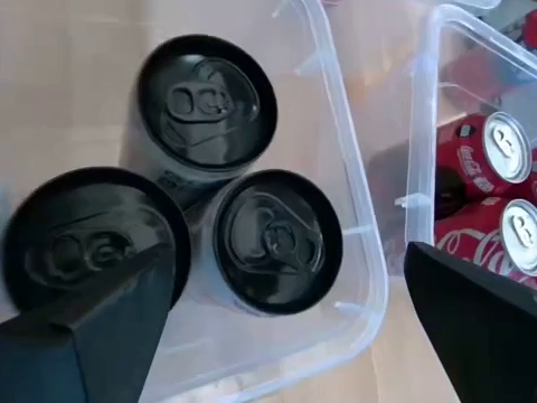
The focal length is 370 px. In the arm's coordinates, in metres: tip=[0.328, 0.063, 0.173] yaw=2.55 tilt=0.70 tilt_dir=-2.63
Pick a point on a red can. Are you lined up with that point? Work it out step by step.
Red can: pixel (483, 146)
Spot straight below the gripper: (262, 269)
Error right in the image ≈ 0.185 m
Error up in the image ≈ 0.093 m
Image right, in the arm's axes = (cos(yaw), sin(yaw)) = (cos(2.55), sin(2.55)) = (-0.830, 0.558)
Image up, in the arm's axes = (-sin(yaw), cos(yaw)) = (-0.558, -0.830)
Move = error right × image right + error up × image up = 0.185 × (-0.830, 0.558) + 0.093 × (-0.558, -0.830) = (-0.205, 0.026) m
New position = tip + move = (0.328, 0.063) + (-0.205, 0.026) = (0.123, 0.089) m
Length of the move = √((-0.205)² + 0.026²) = 0.207 m
Lined up (within 0.02 m)? 0.207 ≥ 0.02, so no
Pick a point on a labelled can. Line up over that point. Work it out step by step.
Labelled can: pixel (203, 101)
Spot straight below the gripper: (262, 269)
Error right in the image ≈ -0.025 m
Error up in the image ≈ 0.061 m
Image right, in the arm's axes = (cos(yaw), sin(yaw)) = (cos(2.55), sin(2.55)) = (-0.830, 0.558)
Image up, in the arm's axes = (-sin(yaw), cos(yaw)) = (-0.558, -0.830)
Move = error right × image right + error up × image up = -0.025 × (-0.830, 0.558) + 0.061 × (-0.558, -0.830) = (-0.013, -0.065) m
New position = tip + move = (0.328, 0.063) + (-0.013, -0.065) = (0.315, -0.002) m
Length of the move = √((-0.013)² + (-0.065)²) = 0.066 m
Lined up already (within 0.02 m)? 0.066 ≥ 0.02, so no
